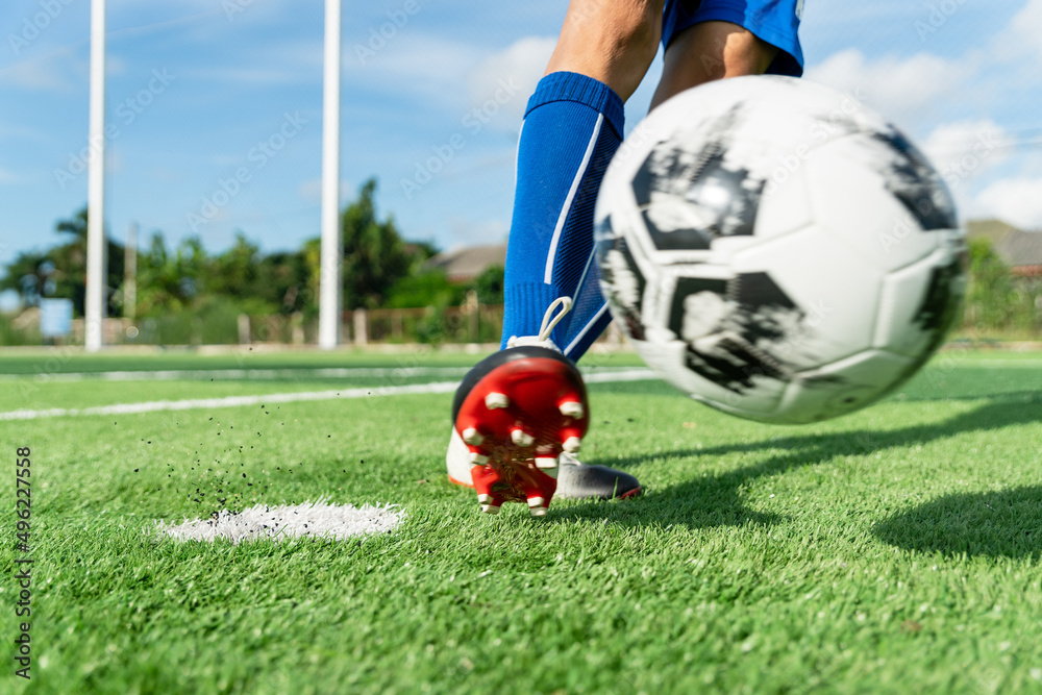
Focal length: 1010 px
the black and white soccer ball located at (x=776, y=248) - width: 22.8 cm.
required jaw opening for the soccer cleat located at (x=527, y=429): 11.0 cm.
